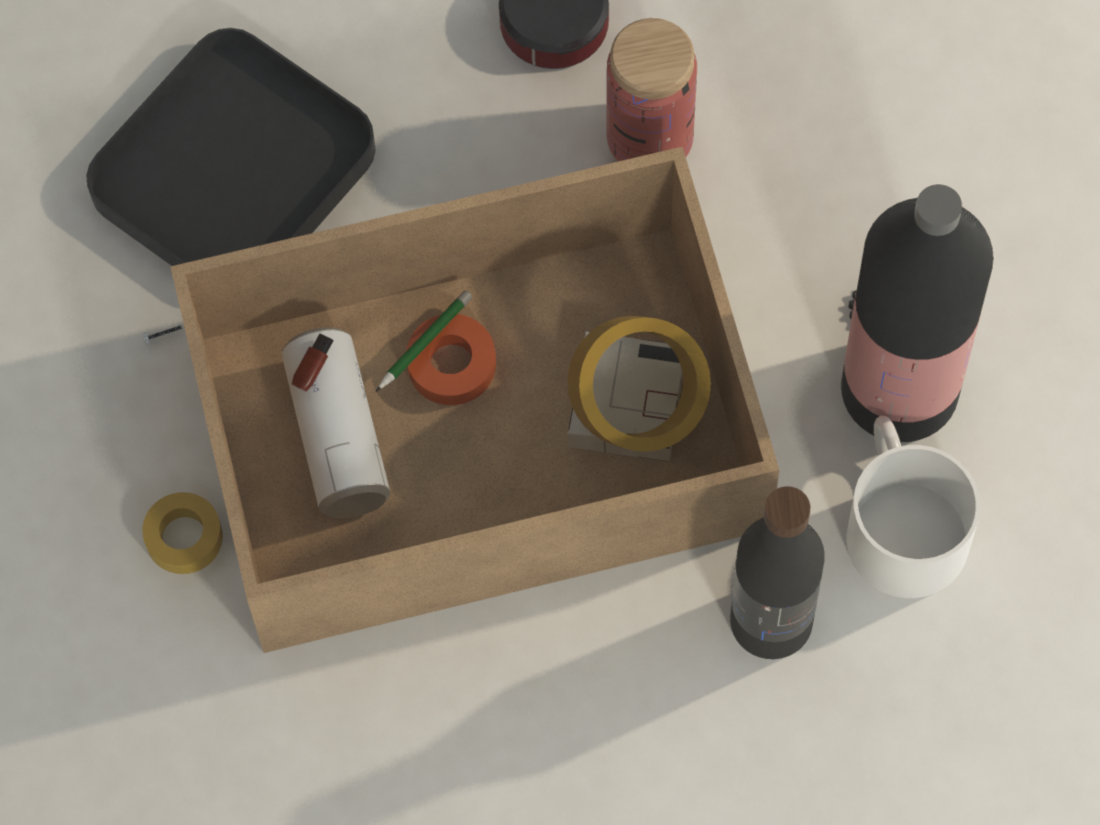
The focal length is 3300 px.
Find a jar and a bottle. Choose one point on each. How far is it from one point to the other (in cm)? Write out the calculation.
Jar: at (650, 90), depth: about 239.5 cm
Bottle: at (777, 577), depth: about 222.9 cm
Gap in the image plane: about 35.5 cm
Depth gap = 239.5 - 222.9 = 16.6 cm
Distance = sqrt(gap in the image plane^2 + depth gap^2) = sqrt(35.5^2 + 16.6^2) = 39.2 cm
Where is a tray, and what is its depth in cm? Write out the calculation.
Position in the image: (230, 153)
Opposite edges: (153, 251), (309, 73)
Span in the image = sqrt((309 - 153)^2 + (251 - 73)^2) = 237 px
Real span: about 19.0 cm
Depth = focal length * real span / span in the image = 3300 * 19.0 / 237 = 264.6 cm
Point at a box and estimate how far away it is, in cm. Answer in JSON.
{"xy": [632, 394], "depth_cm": 241.9}
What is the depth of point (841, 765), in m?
2.34
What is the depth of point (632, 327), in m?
2.35
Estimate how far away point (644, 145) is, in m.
2.47
